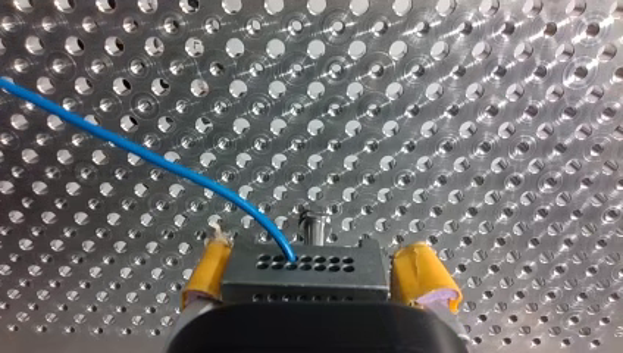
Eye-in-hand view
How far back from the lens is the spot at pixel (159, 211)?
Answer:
26.3 cm.
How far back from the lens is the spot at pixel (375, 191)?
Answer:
25.3 cm.
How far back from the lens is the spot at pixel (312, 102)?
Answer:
23.1 cm.
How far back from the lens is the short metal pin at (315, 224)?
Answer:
25.8 cm.
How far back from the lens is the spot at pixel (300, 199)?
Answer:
25.7 cm.
